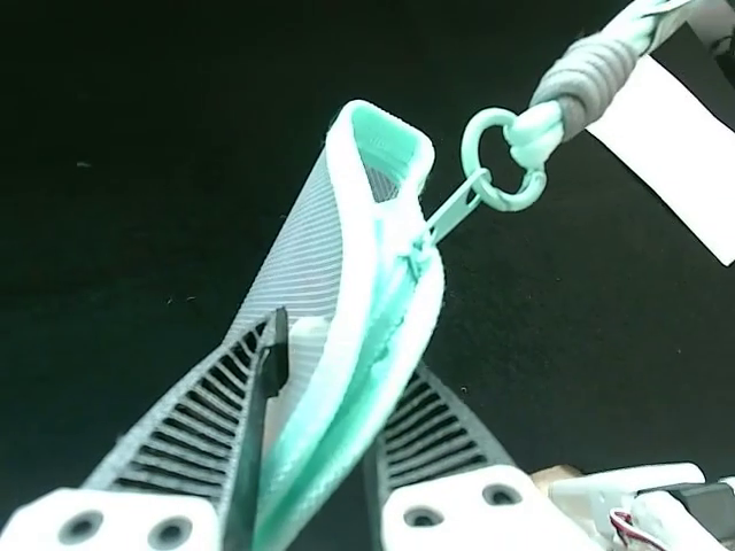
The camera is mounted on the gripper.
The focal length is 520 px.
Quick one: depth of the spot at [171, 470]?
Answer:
~3 in.
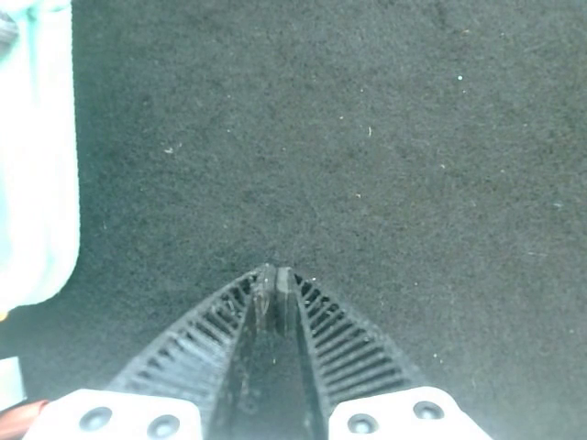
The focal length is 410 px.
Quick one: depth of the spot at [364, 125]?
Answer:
~6 in.
